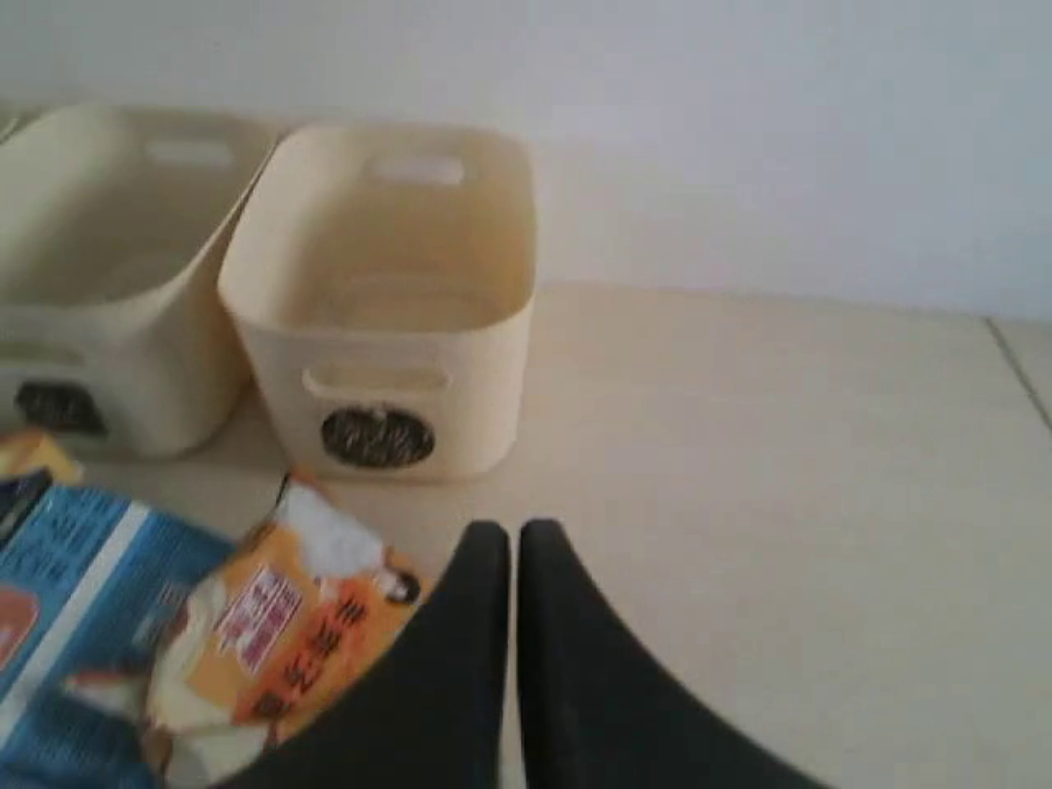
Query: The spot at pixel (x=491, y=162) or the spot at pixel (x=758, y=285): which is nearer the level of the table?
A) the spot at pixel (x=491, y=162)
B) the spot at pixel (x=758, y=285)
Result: B
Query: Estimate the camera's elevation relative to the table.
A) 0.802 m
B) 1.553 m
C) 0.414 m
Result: C
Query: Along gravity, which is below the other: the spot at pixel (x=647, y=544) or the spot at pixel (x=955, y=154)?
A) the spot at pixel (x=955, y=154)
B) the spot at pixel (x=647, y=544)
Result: B
